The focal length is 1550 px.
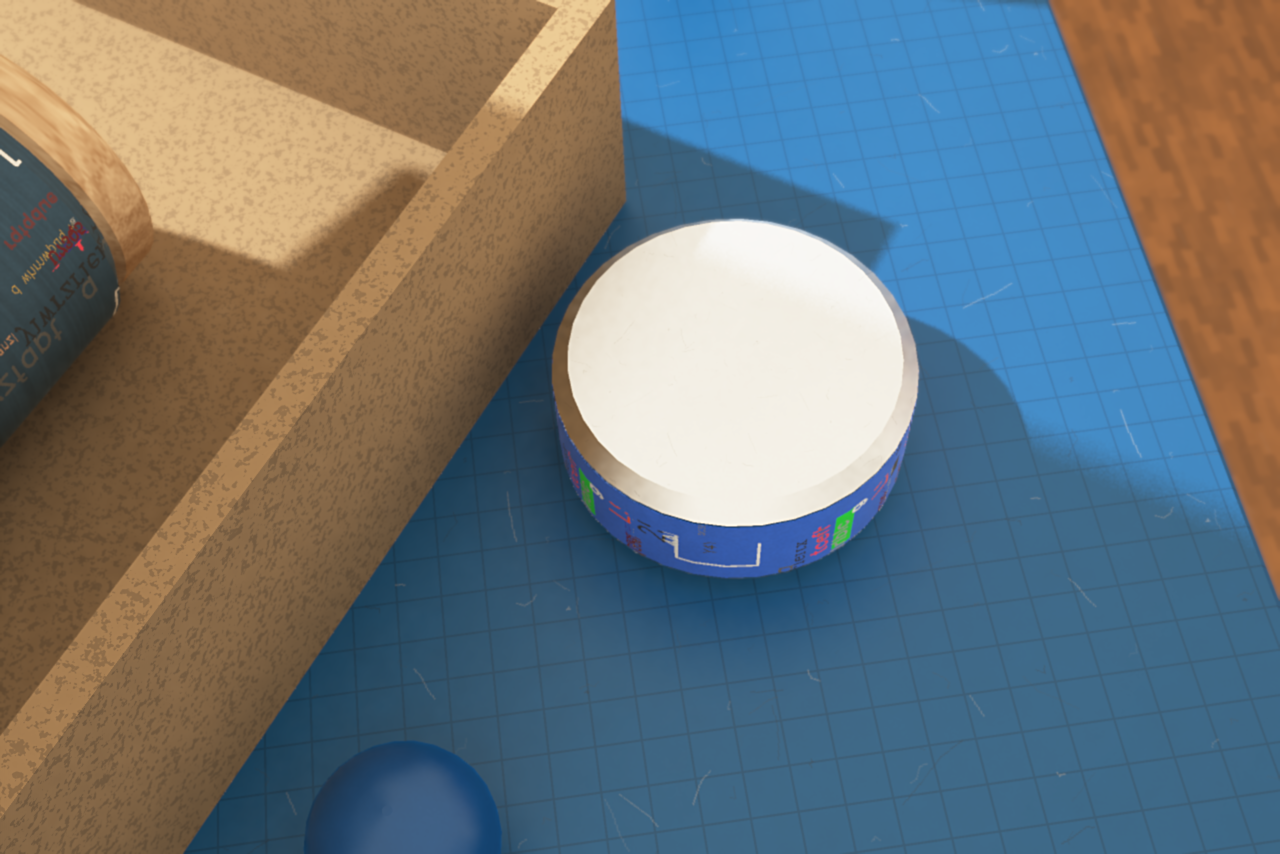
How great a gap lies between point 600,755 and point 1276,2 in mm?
1596

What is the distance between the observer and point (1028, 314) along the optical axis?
40.3cm

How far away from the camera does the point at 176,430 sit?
38.9 centimetres

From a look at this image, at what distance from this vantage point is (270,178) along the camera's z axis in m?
0.430

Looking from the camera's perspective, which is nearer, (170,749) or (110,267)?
(170,749)

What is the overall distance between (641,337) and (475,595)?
0.237 feet

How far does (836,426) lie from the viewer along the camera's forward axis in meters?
0.347

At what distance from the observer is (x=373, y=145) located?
1.427ft

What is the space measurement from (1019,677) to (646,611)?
0.086m

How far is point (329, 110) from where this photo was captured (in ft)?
1.451

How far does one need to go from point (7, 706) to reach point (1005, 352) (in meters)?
0.255

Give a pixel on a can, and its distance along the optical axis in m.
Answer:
[734,397], 0.351 m

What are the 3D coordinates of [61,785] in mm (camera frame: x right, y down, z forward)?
(-104, 64, 279)

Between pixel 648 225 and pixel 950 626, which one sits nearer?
pixel 950 626

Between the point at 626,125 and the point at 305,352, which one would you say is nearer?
the point at 305,352

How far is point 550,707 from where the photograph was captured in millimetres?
352

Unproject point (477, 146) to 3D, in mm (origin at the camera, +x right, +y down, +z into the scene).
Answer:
(-35, -61, 339)

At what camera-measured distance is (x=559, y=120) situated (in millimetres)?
362
